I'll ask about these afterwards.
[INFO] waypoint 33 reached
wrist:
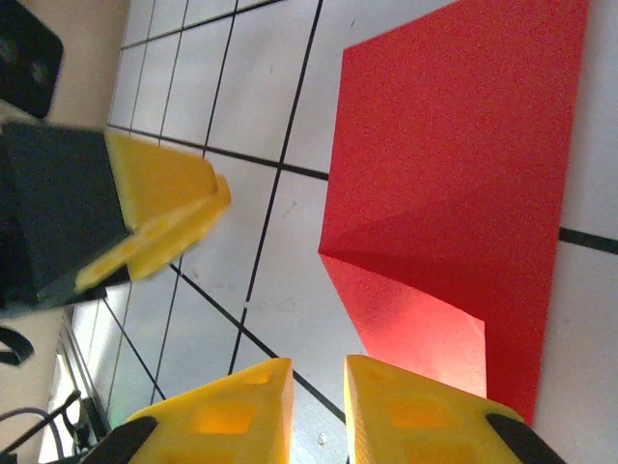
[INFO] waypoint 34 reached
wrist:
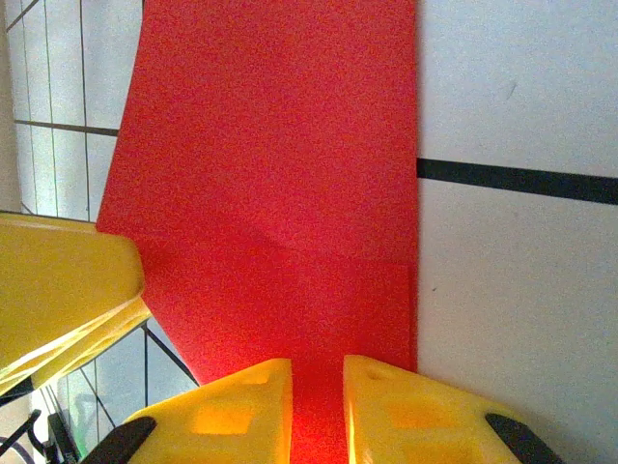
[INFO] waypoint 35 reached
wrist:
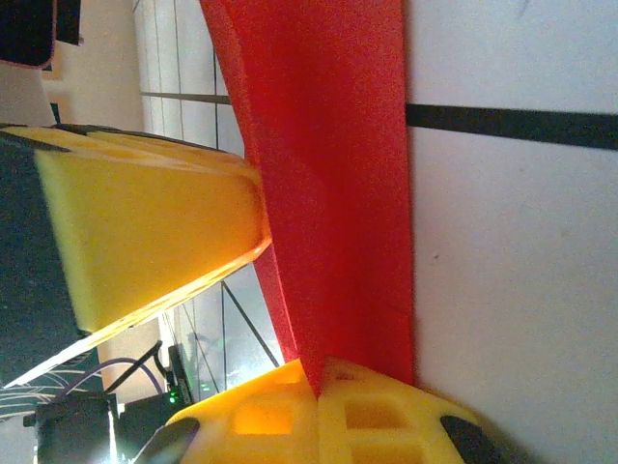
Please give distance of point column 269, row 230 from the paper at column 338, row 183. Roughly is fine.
around 18 mm
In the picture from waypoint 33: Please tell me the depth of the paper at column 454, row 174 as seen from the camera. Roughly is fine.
around 139 mm
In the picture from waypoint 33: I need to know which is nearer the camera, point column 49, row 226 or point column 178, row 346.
point column 49, row 226
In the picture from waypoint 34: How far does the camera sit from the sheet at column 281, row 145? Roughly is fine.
around 105 mm
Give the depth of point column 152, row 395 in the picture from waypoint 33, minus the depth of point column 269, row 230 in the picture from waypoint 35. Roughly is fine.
240 mm
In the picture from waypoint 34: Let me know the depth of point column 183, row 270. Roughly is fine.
around 121 mm
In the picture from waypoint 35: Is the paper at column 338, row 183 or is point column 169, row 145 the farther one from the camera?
point column 169, row 145
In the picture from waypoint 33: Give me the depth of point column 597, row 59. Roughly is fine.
around 110 mm
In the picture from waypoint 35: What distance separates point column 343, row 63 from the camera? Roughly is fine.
around 75 mm
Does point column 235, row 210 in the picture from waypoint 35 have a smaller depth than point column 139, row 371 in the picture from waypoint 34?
yes
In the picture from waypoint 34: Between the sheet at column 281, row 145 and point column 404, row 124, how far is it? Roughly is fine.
around 38 mm
